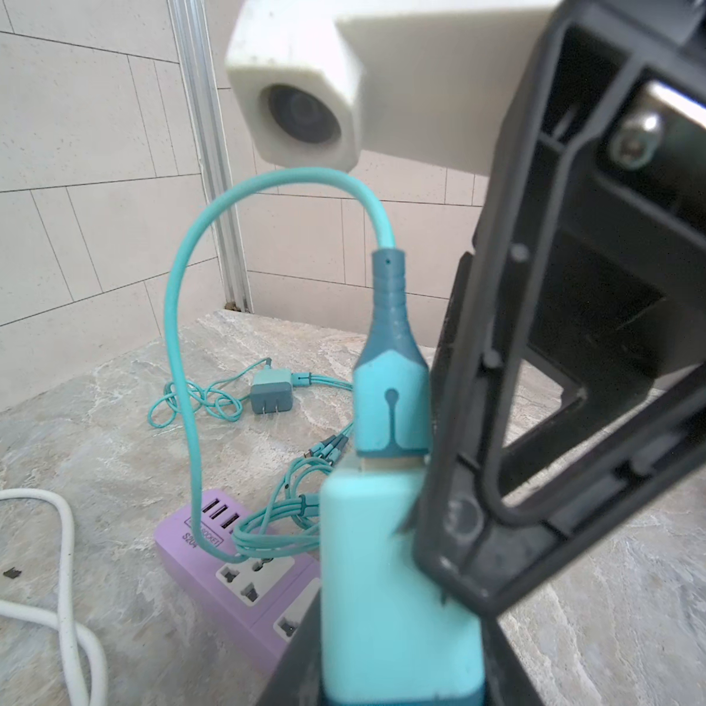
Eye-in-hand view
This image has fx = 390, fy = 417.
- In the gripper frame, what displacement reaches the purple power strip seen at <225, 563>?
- Left by 9.9cm, down by 11.3cm and forward by 10.5cm
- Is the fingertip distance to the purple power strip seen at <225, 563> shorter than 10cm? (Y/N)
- N
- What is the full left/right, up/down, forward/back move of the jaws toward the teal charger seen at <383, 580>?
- Left by 0.1cm, up by 2.9cm and back by 1.6cm
